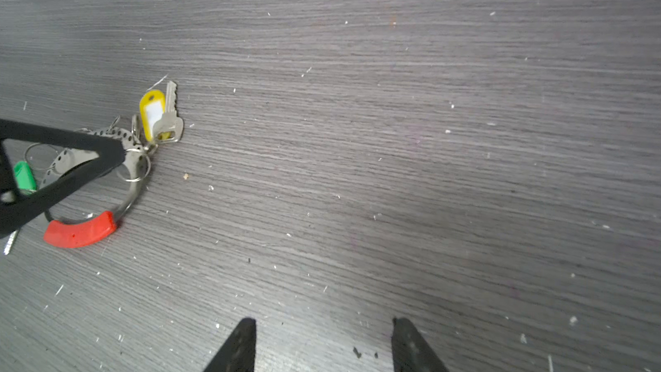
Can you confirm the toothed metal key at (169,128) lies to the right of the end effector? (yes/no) no
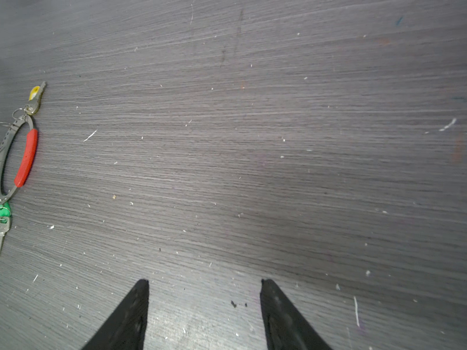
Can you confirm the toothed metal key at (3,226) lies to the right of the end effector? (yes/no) no
